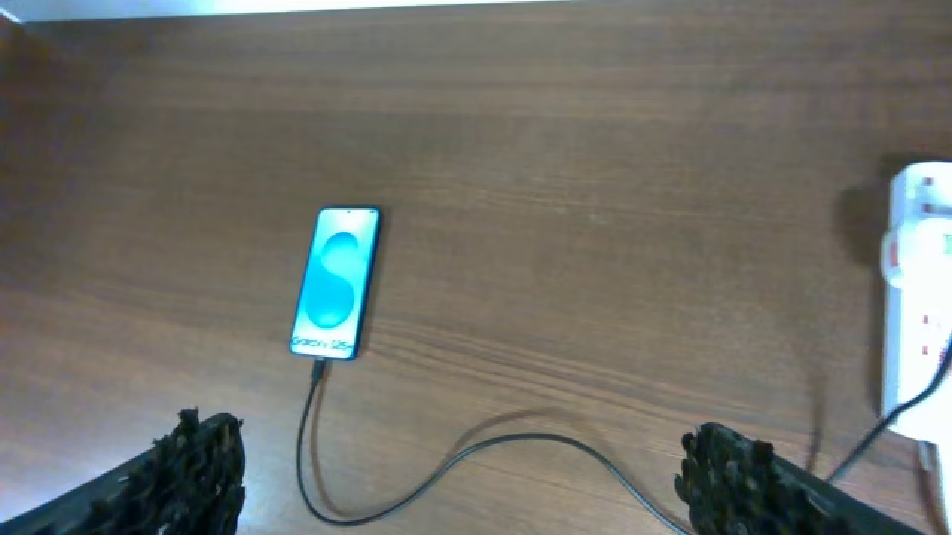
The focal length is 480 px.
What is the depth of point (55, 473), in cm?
52.2
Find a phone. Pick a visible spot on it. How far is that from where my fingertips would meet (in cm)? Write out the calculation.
Where the fingertips would meet: pixel (470, 443), depth ≈ 9.5 cm
Phone: pixel (335, 287), depth ≈ 49.2 cm
Ahead = object depth - fingertip depth = 49.2 - 9.5 = 39.7 cm
Right of the fingertips ≈ -13.9 cm
Down from the fingertips ≈ -1.3 cm
Straight-line distance = sqrt(ahead^2 + right^2 + down^2) = sqrt(39.7^2 + (-13.9)^2 + (-1.3)^2) = 42.1 cm
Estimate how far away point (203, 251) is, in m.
0.562
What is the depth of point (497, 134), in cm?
50.8
